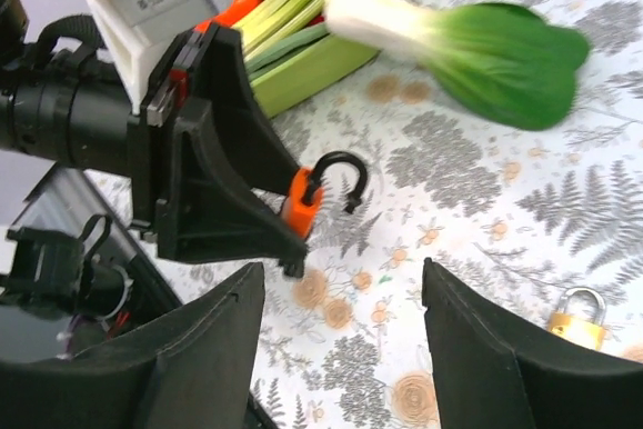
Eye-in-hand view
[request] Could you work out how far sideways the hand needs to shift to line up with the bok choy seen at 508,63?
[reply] 5.5 inches to the right
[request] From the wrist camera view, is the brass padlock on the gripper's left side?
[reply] no
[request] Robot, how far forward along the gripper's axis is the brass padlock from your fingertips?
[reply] approx. 2.4 inches
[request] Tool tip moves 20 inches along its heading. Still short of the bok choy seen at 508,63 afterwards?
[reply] no
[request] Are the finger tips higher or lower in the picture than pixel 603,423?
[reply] higher
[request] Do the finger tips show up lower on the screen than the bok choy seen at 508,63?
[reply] yes
